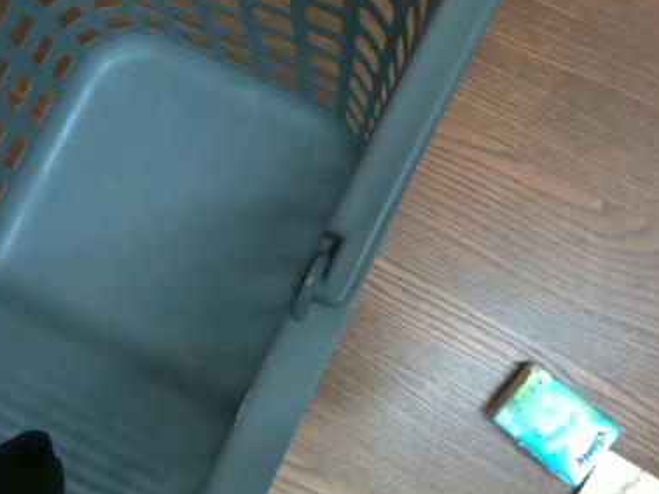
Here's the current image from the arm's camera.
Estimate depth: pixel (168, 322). 16.4 in
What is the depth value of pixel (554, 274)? 16.8 in
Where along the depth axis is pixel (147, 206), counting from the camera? 17.0 in
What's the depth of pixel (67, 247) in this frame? 16.9 in
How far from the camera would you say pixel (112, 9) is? 16.1 in
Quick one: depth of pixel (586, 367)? 16.4 in
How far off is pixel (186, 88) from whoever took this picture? 17.4 in
